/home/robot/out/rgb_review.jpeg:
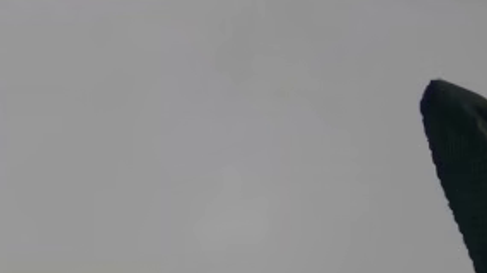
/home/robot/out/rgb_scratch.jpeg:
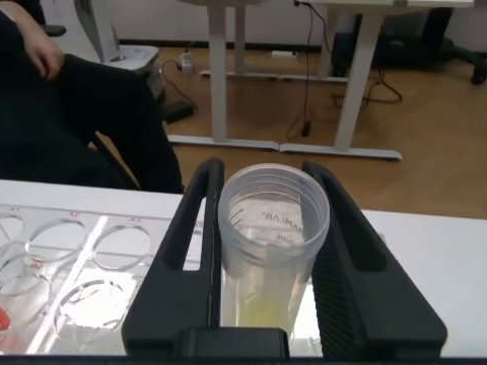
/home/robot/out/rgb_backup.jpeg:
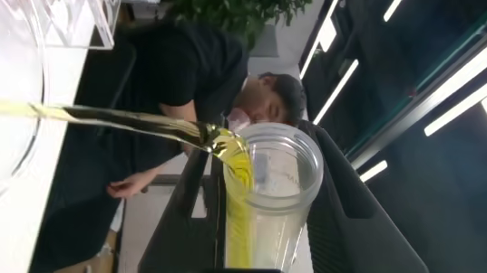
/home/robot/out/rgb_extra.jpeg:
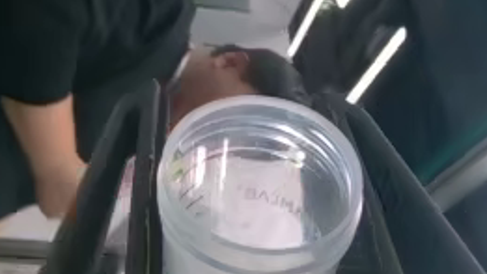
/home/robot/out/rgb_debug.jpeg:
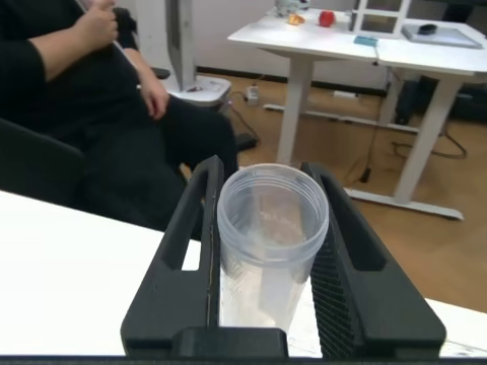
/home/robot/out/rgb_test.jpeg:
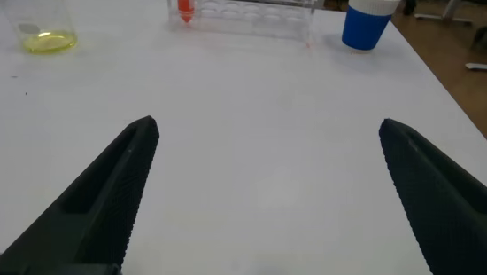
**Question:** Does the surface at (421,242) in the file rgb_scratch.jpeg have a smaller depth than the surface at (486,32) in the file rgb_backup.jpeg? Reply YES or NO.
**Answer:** YES

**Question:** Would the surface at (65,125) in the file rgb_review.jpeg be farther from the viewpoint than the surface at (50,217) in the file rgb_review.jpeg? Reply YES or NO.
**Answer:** YES

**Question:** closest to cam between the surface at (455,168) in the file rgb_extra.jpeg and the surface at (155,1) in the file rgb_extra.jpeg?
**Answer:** surface at (155,1) in the file rgb_extra.jpeg

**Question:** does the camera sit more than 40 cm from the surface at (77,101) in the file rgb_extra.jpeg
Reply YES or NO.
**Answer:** YES

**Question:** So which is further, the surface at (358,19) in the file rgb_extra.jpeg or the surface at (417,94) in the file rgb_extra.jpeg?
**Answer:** surface at (358,19) in the file rgb_extra.jpeg

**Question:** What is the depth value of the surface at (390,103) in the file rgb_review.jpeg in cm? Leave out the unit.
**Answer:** 35.8

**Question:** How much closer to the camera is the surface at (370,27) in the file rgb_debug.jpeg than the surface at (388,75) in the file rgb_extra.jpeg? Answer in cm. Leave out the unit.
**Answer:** 348.8

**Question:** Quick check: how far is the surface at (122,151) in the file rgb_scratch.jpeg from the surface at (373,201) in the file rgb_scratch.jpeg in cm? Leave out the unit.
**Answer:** 99.5

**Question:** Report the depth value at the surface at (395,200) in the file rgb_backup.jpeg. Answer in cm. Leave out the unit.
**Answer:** 387.8

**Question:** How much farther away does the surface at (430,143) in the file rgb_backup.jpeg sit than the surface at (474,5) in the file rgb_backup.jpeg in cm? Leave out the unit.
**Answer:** 52.2

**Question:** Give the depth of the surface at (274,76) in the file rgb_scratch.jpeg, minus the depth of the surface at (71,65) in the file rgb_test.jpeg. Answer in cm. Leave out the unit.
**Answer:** 197.5

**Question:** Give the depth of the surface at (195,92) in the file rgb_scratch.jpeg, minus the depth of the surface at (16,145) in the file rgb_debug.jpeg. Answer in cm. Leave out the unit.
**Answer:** 152.6

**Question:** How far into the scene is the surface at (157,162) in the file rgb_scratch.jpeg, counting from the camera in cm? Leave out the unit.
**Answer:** 108.4

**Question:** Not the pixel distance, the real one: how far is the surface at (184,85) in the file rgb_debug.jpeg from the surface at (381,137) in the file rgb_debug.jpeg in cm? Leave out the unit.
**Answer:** 134.4

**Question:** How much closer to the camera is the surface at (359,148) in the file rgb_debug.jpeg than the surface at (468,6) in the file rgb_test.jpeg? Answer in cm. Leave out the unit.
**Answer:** 88.4

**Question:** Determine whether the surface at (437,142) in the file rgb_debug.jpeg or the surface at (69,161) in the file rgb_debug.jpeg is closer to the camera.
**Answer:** surface at (69,161) in the file rgb_debug.jpeg

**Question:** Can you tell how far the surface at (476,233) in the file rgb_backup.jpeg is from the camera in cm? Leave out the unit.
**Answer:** 288.9

